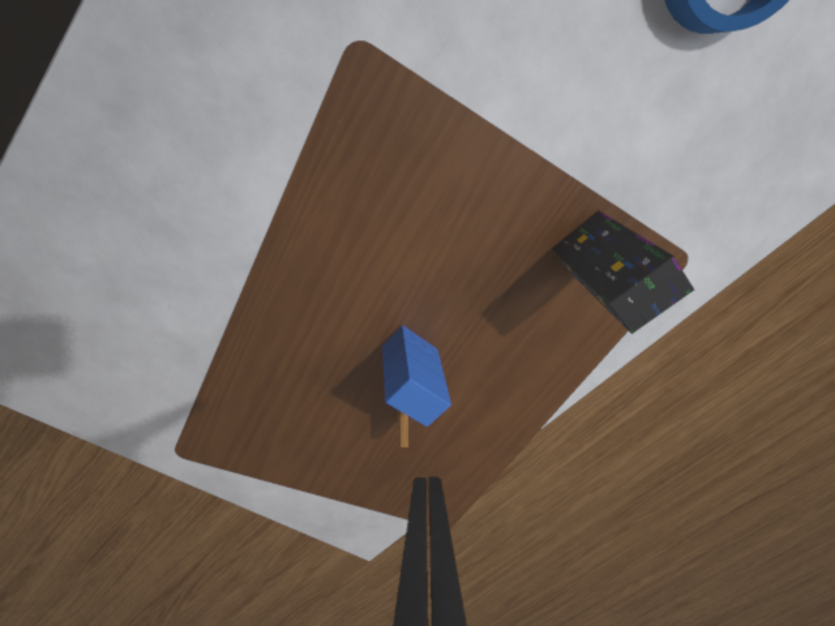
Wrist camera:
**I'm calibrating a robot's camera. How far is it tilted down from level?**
60 deg

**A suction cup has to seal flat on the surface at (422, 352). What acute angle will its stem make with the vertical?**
90 deg

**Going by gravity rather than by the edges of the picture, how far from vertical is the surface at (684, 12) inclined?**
0 deg

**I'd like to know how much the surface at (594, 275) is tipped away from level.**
90 deg

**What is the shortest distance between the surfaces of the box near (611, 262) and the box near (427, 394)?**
5.6 inches

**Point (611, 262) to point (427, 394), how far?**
6.8 inches

